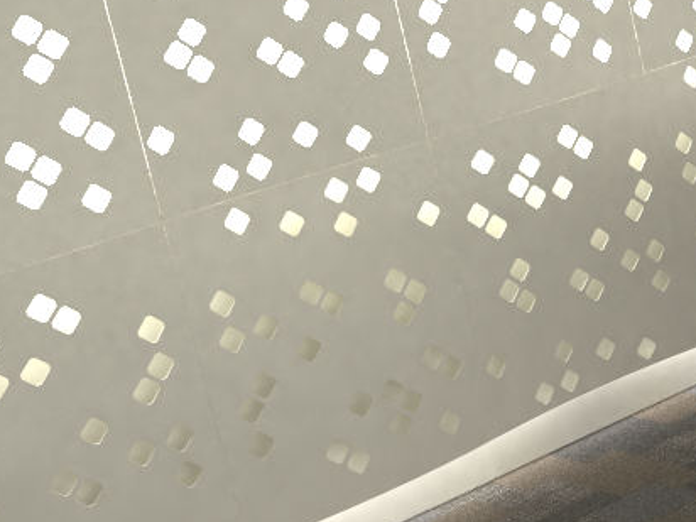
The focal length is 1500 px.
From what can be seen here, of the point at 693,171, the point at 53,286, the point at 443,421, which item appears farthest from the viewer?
the point at 693,171

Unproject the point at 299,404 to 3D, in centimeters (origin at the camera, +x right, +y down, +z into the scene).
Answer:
(-9, 28, 296)

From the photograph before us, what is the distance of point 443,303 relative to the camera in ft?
10.2

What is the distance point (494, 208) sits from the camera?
10.3 feet

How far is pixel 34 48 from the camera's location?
8.80 feet

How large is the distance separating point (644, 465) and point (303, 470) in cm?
72

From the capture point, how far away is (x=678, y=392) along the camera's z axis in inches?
138

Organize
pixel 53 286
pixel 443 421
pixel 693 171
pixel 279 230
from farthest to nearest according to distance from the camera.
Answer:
pixel 693 171 → pixel 443 421 → pixel 279 230 → pixel 53 286

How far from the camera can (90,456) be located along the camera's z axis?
277cm

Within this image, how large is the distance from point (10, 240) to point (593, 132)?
1293 millimetres

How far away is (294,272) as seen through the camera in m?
2.96

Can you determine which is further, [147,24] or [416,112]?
[416,112]

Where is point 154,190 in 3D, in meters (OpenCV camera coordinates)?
(-0.35, -0.13, 2.80)

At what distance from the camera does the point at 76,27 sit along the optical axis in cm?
271

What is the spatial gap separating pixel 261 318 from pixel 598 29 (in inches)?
39.1

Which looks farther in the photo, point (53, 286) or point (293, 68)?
point (293, 68)

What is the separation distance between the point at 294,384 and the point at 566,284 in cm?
68

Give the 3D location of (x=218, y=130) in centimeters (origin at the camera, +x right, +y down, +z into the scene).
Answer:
(-24, -25, 286)

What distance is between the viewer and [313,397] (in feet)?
9.74

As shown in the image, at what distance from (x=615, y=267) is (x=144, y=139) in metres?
1.14

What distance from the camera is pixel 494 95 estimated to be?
3126 millimetres

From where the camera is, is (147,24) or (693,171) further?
(693,171)

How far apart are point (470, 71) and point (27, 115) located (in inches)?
36.6
